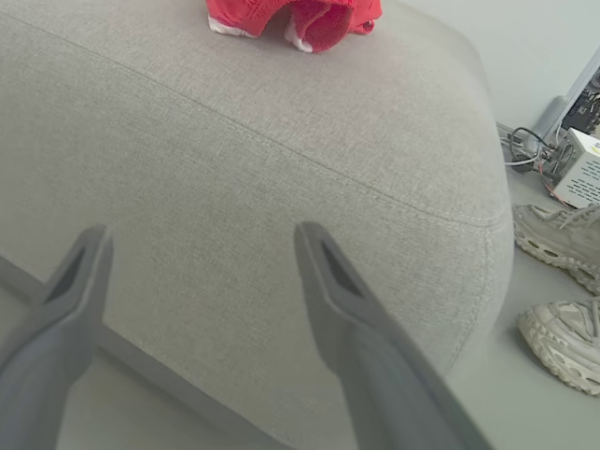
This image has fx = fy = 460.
> I'd like to know how much farther the surface at x=457, y=78 is than the surface at x=213, y=146 from where the camera is.
About 7.4 in.
> What's the range from the camera to the seat located at x=192, y=129?
About 12.1 in.
> Camera-to-surface at x=347, y=302 range?
About 3.4 in.
> At what distance from the camera does the surface at x=407, y=98 appear?
About 15.3 in.
> how about the surface at x=424, y=195, is it farther than 20 in from the camera
Nope.
> When you look at this picture and think about how far things are from the camera, which would you say is nearer, the surface at x=85, y=19 or the surface at x=324, y=55?
The surface at x=85, y=19.
